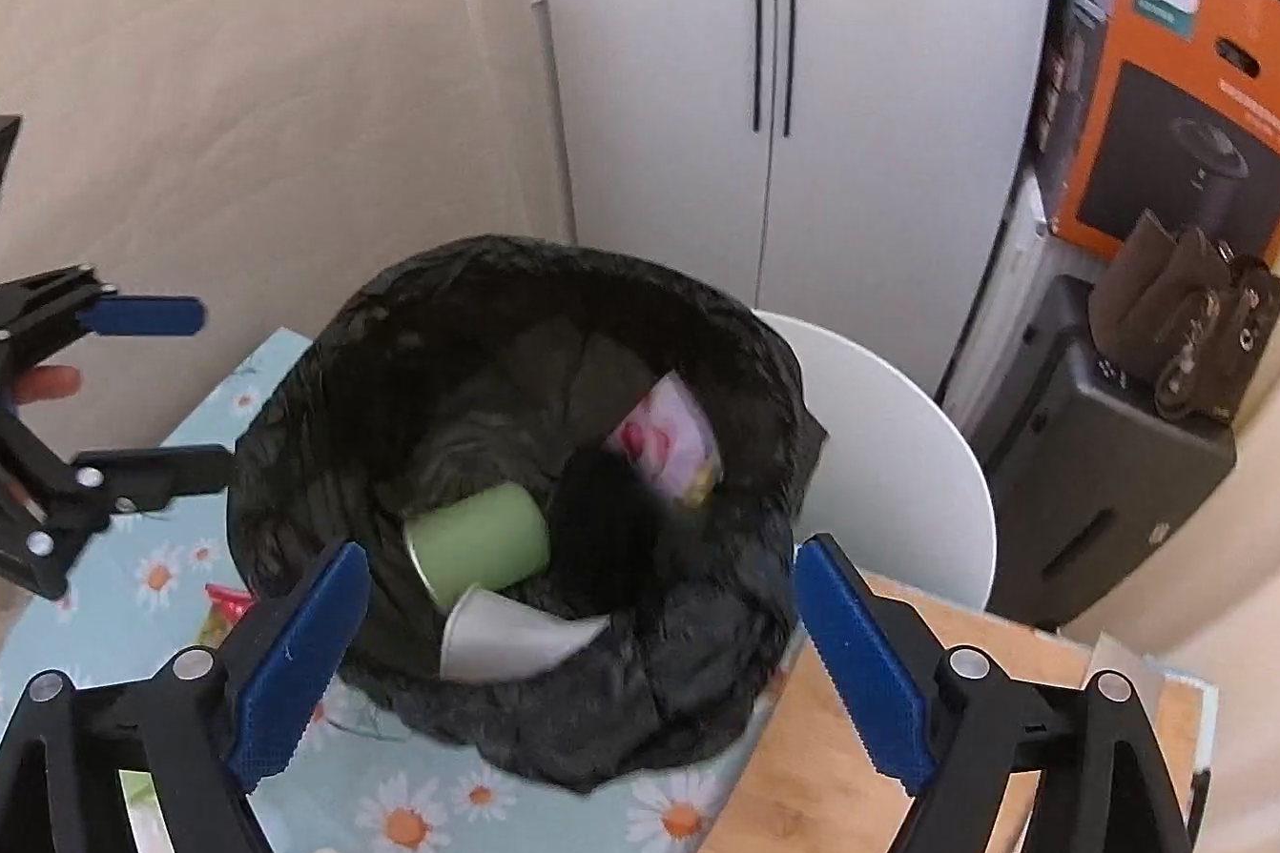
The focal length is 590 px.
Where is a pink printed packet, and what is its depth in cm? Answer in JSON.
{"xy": [667, 443], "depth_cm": 31.8}
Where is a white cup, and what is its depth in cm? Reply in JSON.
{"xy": [509, 639], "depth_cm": 25.9}
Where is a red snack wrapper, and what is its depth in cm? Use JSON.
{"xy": [228, 600], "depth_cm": 34.9}
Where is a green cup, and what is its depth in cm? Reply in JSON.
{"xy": [485, 529], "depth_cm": 34.5}
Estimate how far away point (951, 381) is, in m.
1.186
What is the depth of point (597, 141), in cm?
129.7
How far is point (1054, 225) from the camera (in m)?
0.631
